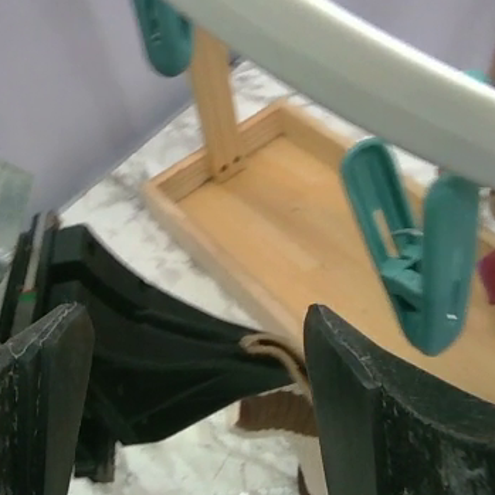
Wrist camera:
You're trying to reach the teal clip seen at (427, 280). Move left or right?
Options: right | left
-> right
